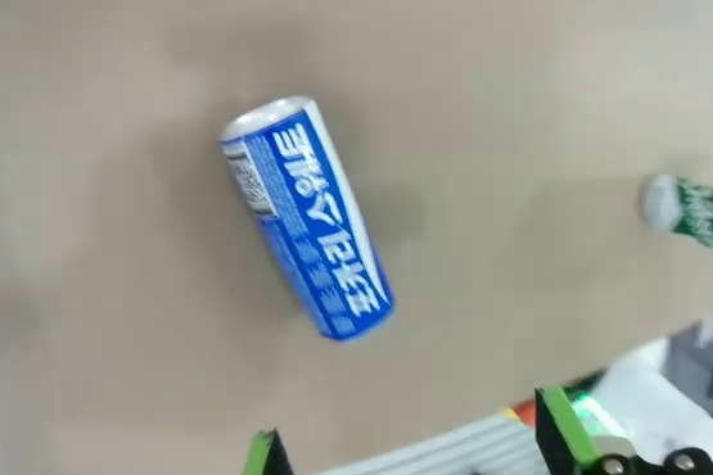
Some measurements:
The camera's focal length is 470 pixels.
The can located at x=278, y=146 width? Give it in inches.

2 in

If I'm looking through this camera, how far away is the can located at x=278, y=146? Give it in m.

0.21 m

